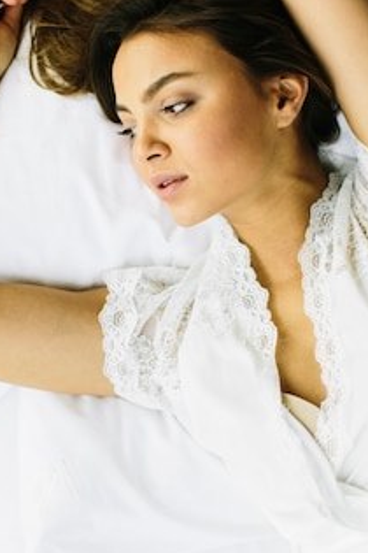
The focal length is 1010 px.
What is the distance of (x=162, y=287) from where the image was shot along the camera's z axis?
4.85ft

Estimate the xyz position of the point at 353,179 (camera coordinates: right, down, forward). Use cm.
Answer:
(24, -14, 148)

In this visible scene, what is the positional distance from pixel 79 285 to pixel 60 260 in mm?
46

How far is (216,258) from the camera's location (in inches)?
57.3

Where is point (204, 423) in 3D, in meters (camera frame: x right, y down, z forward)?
(0.03, 0.20, 1.36)

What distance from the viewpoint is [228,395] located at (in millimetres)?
1329

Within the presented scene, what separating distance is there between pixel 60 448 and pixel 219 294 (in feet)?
1.03

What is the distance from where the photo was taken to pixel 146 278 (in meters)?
1.48

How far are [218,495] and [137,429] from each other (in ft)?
0.50

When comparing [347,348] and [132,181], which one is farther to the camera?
[132,181]

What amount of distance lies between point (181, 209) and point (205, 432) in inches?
11.9

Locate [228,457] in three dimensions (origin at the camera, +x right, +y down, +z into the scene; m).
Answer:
(0.06, 0.25, 1.36)

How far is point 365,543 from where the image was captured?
1328mm

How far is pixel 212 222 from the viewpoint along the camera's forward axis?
1.51 metres

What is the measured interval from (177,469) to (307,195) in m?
0.44

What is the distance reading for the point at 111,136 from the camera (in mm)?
1544

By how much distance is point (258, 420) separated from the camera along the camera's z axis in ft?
4.31

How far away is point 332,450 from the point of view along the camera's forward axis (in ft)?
4.29

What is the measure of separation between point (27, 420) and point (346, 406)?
47 centimetres
